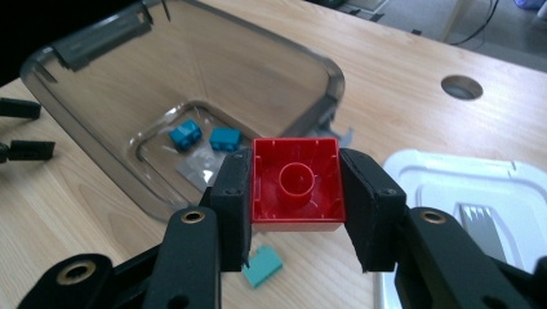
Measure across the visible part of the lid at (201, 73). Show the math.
True span ≈ 16.4 cm
Edges: (82, 147), (270, 32)
Apparent span = sqrt((270 - 82)^2 + (147 - 32)^2) = 220 px
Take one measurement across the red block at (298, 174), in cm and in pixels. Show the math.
True span ≈ 3.3 cm
Edges: (298, 138), (298, 231)
Apparent span = 231 - 138 = 93 px
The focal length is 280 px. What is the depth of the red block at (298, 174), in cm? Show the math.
Distance = focal length * true span / apparent span = 280 * 3.3 / 93 = 9.9 cm
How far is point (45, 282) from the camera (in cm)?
5.2
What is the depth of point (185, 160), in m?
0.318
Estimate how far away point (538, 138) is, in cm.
31.1
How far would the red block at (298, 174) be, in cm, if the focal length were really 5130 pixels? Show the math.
Distance = focal length * true span / apparent span = 5130 * 3.3 / 93 = 182.0 cm
